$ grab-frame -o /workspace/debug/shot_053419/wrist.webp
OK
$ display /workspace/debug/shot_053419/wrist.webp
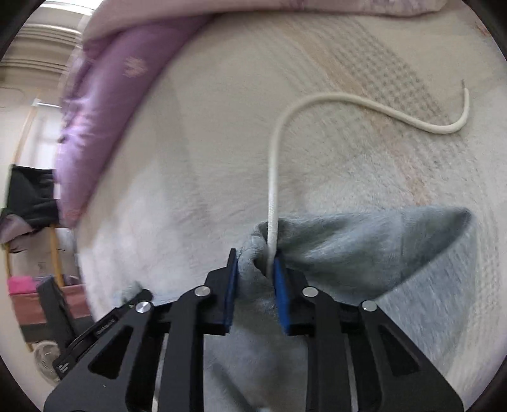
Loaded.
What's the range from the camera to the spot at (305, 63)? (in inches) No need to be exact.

Roughly 5 in from the viewpoint.

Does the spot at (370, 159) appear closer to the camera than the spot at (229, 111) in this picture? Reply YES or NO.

YES

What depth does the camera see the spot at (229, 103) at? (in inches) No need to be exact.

Depth: 6 in.

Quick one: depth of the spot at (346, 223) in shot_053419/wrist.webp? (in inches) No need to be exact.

Approximately 4 in.

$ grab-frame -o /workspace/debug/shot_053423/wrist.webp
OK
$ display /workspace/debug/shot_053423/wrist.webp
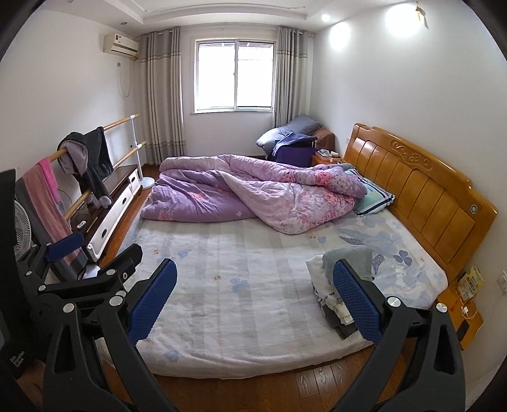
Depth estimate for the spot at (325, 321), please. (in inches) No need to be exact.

It's roughly 27 in from the lens.

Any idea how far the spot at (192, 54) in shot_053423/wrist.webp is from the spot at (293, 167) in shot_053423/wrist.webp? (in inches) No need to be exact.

Looks like 106 in.

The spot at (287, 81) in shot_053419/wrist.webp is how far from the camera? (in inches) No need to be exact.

About 5 in.

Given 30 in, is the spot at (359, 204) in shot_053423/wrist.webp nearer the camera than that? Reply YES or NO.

NO

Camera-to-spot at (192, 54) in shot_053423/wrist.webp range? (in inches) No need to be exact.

The spot at (192, 54) in shot_053423/wrist.webp sits about 94 in away.

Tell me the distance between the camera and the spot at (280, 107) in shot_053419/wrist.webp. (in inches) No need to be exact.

The spot at (280, 107) in shot_053419/wrist.webp sits about 5 in away.

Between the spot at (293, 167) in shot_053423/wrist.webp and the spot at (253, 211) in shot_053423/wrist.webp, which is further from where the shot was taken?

The more distant is the spot at (293, 167) in shot_053423/wrist.webp.

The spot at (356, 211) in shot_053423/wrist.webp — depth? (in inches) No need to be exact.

Estimated at 54 in.

